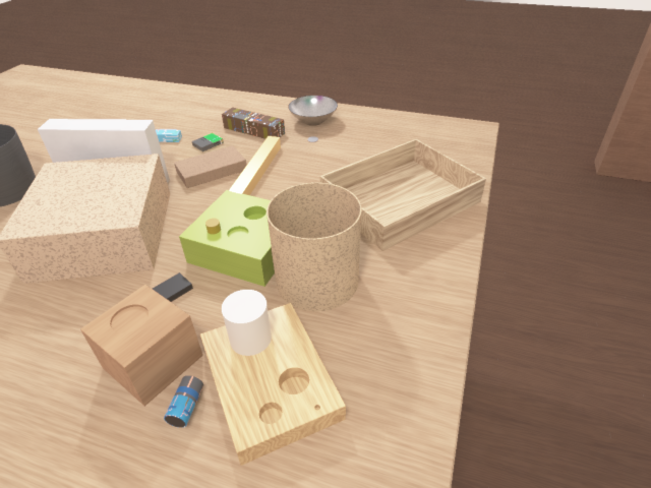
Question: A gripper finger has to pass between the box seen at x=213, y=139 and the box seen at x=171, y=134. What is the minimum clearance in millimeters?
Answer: 37

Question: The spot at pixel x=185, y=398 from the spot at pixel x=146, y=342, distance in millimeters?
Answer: 75

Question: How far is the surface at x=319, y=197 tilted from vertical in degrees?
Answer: 0

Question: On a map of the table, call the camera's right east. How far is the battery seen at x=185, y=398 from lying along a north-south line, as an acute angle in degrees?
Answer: 12

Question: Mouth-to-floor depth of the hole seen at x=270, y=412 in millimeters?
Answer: 13

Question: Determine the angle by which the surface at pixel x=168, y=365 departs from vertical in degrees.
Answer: 0

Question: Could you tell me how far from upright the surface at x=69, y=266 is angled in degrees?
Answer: 0

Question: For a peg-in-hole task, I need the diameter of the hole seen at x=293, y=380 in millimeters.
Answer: 35

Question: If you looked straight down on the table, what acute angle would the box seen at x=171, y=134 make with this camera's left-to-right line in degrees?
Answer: 5

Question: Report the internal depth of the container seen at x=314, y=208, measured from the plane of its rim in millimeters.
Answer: 128

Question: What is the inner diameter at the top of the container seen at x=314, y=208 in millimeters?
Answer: 118

